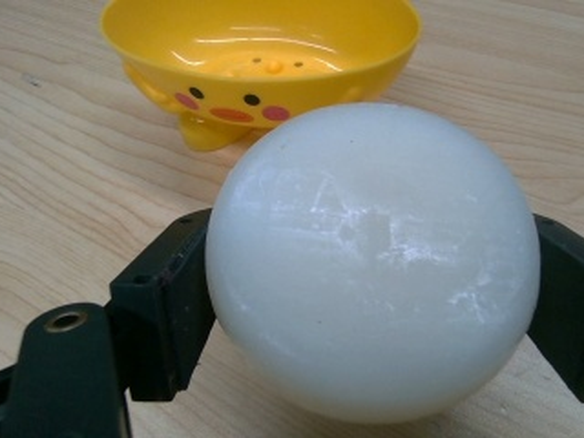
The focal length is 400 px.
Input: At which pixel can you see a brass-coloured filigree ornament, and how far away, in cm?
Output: not in the image
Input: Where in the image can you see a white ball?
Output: column 373, row 261
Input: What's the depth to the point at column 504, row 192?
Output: approx. 7 centimetres
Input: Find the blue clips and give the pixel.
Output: blue clips not found
